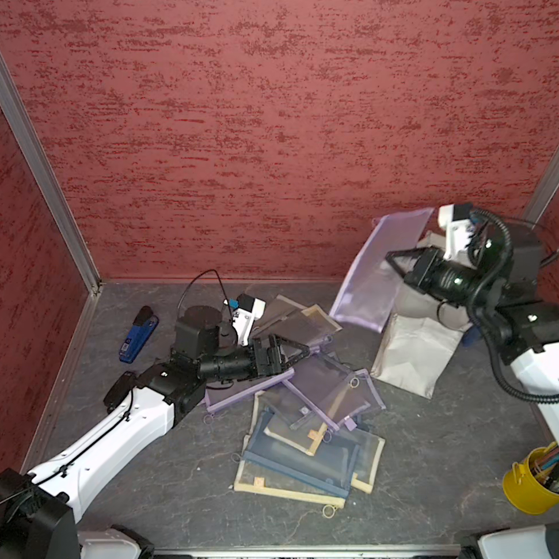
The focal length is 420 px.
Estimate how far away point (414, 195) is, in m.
1.037
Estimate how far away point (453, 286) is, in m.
0.595
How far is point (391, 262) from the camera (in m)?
0.690
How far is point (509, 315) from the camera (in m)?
0.500
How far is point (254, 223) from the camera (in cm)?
110.3
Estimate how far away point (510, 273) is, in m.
0.511
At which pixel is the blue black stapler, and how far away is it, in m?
(145, 320), 1.081 m
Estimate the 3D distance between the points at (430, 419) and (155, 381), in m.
0.663
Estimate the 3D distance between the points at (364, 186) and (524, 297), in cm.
57.2
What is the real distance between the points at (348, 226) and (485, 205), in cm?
34.3
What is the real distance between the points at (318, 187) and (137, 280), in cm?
61.3
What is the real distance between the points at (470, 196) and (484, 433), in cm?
57.4
